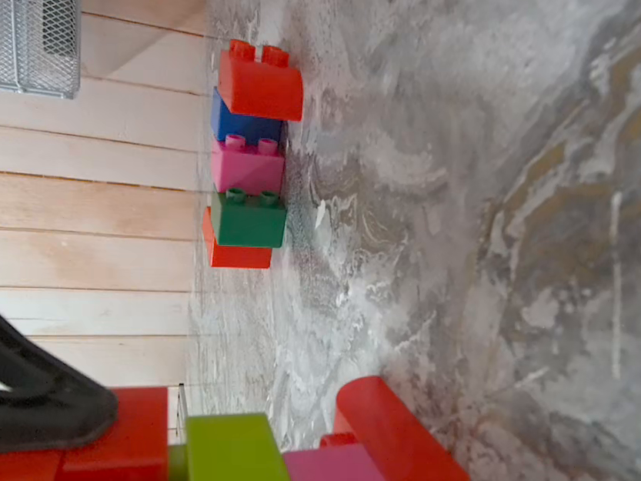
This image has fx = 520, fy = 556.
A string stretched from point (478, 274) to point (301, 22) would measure 17.1 centimeters.
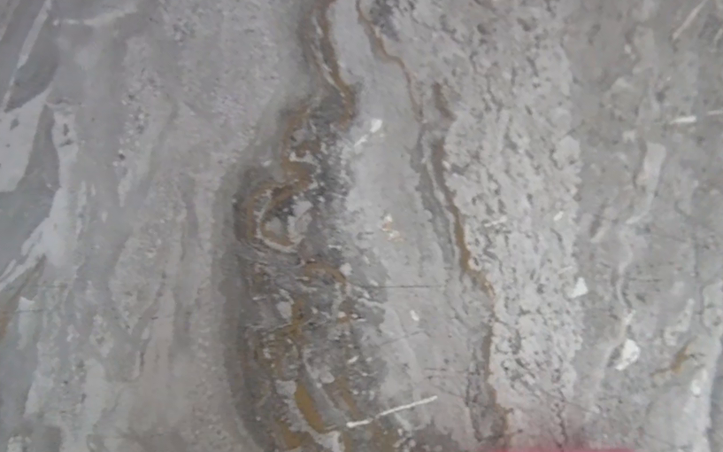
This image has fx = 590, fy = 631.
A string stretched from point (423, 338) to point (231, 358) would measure 5.6 centimeters.
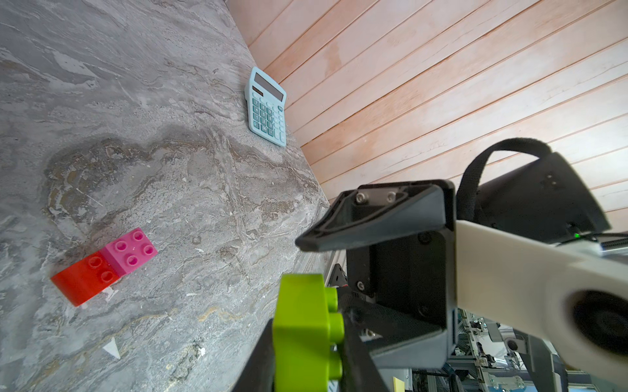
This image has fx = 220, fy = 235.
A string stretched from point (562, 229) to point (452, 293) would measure 8.7 centimeters.
